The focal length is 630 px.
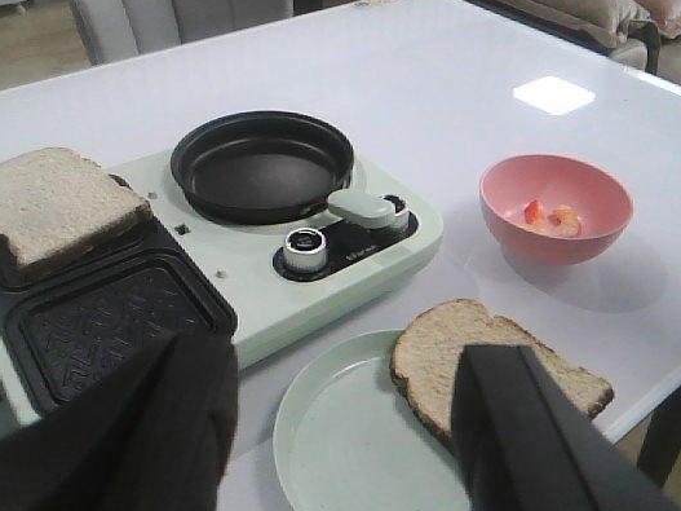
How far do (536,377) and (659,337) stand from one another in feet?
1.603

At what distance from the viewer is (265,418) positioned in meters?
0.463

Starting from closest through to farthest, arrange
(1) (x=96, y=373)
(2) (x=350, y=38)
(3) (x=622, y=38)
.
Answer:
(1) (x=96, y=373), (2) (x=350, y=38), (3) (x=622, y=38)

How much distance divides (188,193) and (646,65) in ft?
4.277

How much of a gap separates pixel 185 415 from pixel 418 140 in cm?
69.7

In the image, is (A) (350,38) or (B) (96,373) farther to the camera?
(A) (350,38)

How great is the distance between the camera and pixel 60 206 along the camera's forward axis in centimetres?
53.2

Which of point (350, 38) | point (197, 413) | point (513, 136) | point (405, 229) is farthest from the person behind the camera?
point (350, 38)

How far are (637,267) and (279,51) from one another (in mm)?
607

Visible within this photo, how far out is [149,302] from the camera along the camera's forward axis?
1.555 ft

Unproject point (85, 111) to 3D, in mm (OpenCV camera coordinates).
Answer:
(-317, -179, 796)

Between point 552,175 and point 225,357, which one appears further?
point 552,175

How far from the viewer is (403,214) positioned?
1.717ft

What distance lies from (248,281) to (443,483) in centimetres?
19.9

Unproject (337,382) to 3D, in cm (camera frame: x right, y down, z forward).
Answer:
(-0.2, 9.5, 48.2)

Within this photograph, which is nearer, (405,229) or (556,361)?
(556,361)

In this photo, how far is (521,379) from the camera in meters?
0.101

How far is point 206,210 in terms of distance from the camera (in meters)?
0.541

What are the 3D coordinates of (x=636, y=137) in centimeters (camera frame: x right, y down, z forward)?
(36.1, -14.4, 76.8)

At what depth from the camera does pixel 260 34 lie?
3.274 feet

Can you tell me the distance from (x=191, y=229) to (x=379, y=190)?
170 mm

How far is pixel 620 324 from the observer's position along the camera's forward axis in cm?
53.7

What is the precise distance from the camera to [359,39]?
3.254ft
